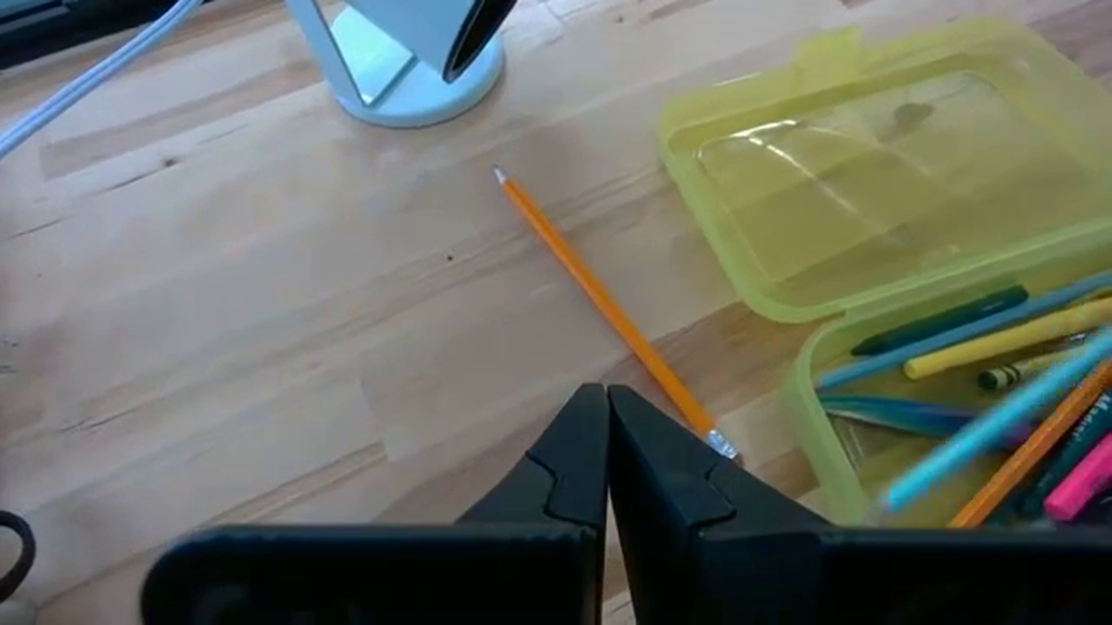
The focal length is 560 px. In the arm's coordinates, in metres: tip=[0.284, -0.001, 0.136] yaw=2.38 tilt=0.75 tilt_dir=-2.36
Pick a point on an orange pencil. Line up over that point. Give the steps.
Orange pencil: at (605, 306)
Spot straight below the gripper: (576, 490)
Error right in the picture ≈ 0.014 m
Error up in the picture ≈ 0.084 m
Picture right, in the arm's axes = (cos(yaw), sin(yaw)) = (cos(2.38), sin(2.38)) = (-0.724, 0.690)
Picture up, in the arm's axes = (-sin(yaw), cos(yaw)) = (-0.690, -0.724)
Move = error right · picture right + error up · picture up = 0.014 · (-0.724, 0.690) + 0.084 · (-0.690, -0.724) = (-0.068, -0.051) m
Target = tip + move = (0.284, -0.001) + (-0.068, -0.051) = (0.216, -0.052) m
Distance to move = √((-0.068)² + (-0.051)²) = 0.085 m
Lined up before the move (within 0.02 m)? 0.085 ≥ 0.02, so no
